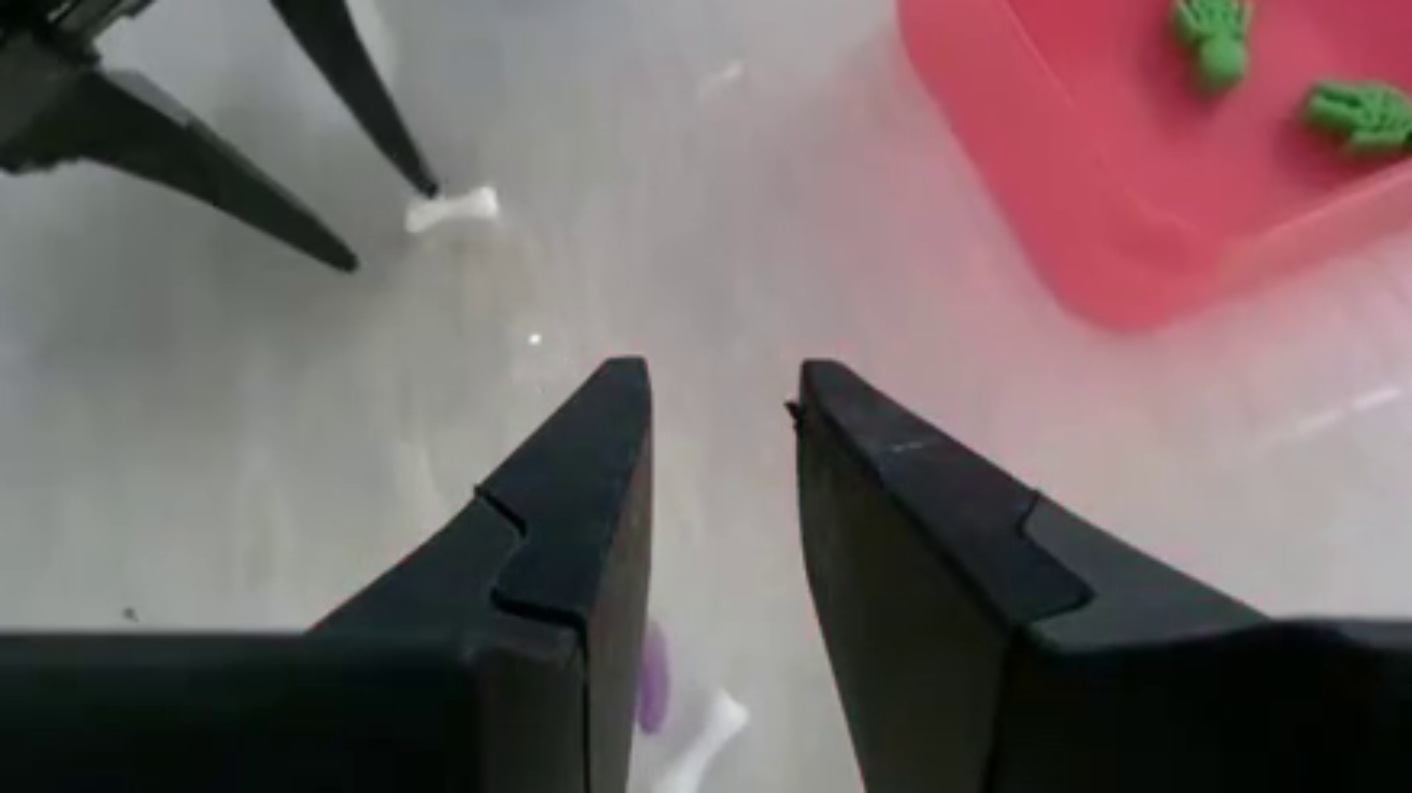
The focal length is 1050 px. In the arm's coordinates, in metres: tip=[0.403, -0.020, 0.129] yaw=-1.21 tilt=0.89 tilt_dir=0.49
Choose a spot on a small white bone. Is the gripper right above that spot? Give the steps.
Small white bone: at (720, 726)
Where the gripper would land: (795, 634)
Gap right in the picture ≈ -0.016 m
Gap up in the picture ≈ -0.017 m
Picture right, in the arm's axes = (cos(yaw), sin(yaw)) = (cos(-1.21), sin(-1.21)) = (0.353, -0.936)
Picture up, in the arm's axes = (-sin(yaw), cos(yaw)) = (0.936, 0.353)
Move = gap right × picture right + gap up × picture up = -0.016 × (0.353, -0.936) + (-0.017) × (0.936, 0.353) = (-0.022, 0.009) m
New position = tip + move = (0.403, -0.020) + (-0.022, 0.009) = (0.381, -0.011) m
Length of the move = √((-0.022)² + 0.009²) = 0.024 m
Lined up (within 0.02 m)? 0.024 ≥ 0.02, so no
